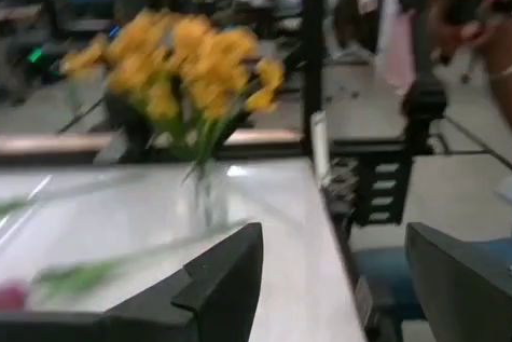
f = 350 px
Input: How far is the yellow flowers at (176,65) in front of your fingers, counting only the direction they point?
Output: Approximately 14 in.
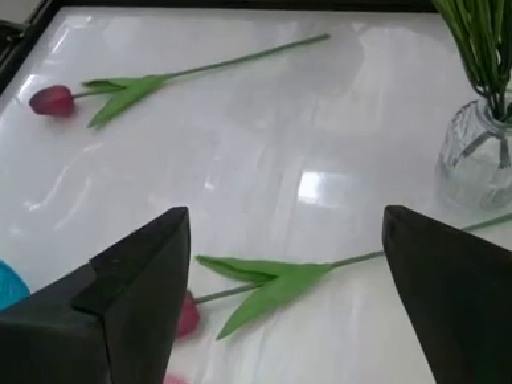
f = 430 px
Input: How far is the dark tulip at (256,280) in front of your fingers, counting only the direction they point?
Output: Approximately 8 in.
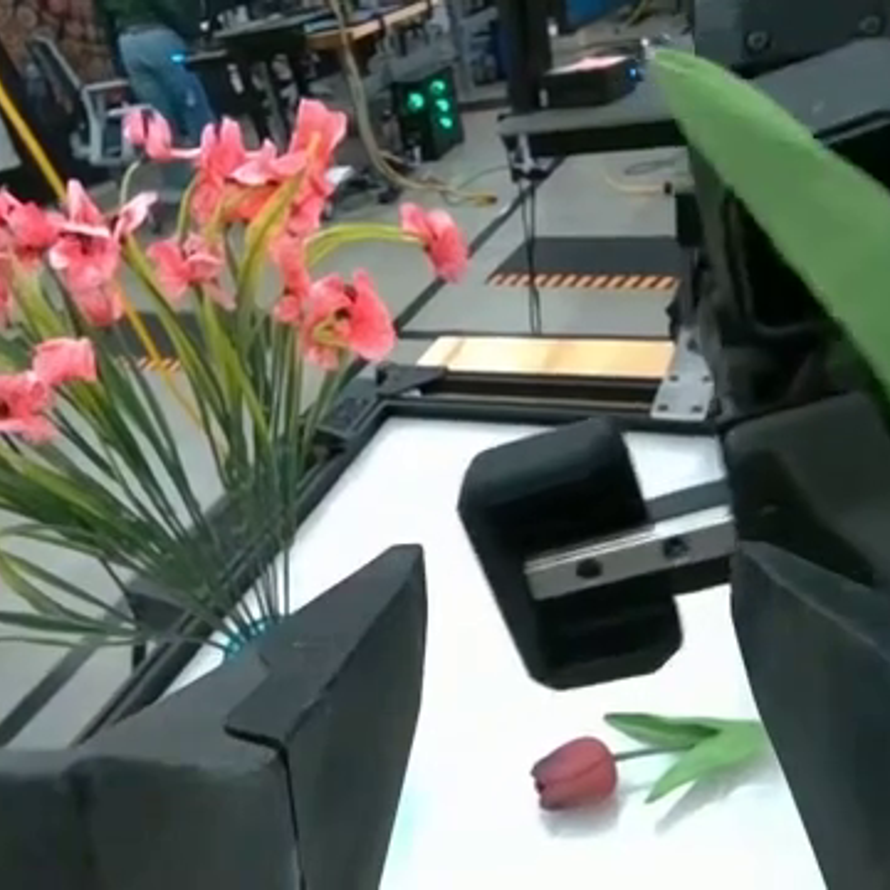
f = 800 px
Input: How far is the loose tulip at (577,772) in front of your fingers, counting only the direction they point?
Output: Approximately 10 in.
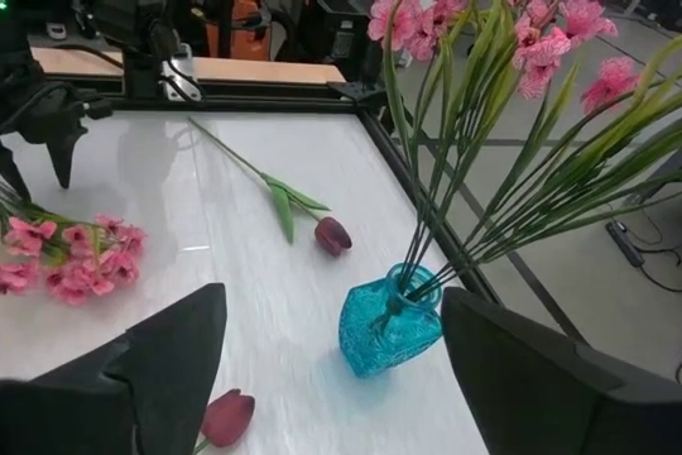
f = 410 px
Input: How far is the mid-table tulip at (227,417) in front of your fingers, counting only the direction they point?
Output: Approximately 6 in.
